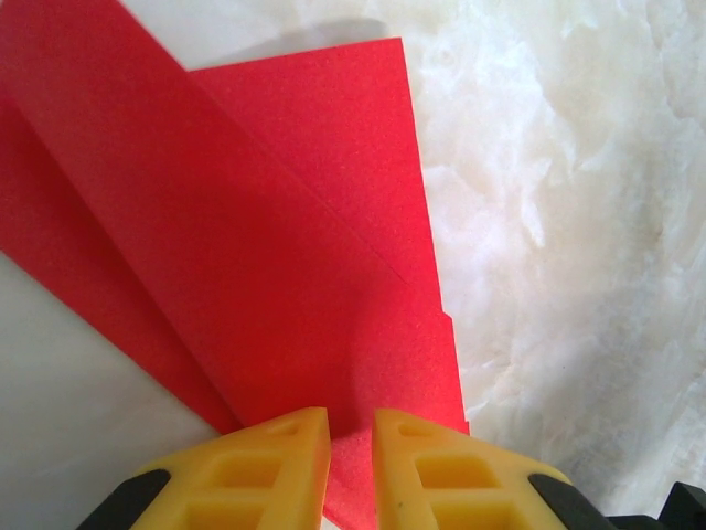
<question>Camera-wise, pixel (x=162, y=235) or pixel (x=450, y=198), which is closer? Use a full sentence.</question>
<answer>Comparing how far pixel (x=162, y=235) and pixel (x=450, y=198) are from the camera, the nearer is pixel (x=162, y=235).</answer>
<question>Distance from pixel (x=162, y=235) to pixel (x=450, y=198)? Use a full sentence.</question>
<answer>As the crow flies, pixel (x=450, y=198) to pixel (x=162, y=235) is 66 mm.</answer>
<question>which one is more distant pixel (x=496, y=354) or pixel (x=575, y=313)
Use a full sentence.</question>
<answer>Given pixel (x=496, y=354) and pixel (x=575, y=313), the farther one from the lens is pixel (x=575, y=313).</answer>
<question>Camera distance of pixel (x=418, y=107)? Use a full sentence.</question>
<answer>In camera coordinates, pixel (x=418, y=107) has a depth of 93 mm.</answer>
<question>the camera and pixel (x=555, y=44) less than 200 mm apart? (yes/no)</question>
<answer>Yes.</answer>
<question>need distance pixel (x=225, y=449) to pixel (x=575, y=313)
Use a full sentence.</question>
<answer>Measured in 3D, the distance from pixel (x=225, y=449) to pixel (x=575, y=313) is 125 mm.</answer>
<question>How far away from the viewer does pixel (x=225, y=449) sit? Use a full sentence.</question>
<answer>The distance from the camera to pixel (x=225, y=449) is 70 mm.</answer>
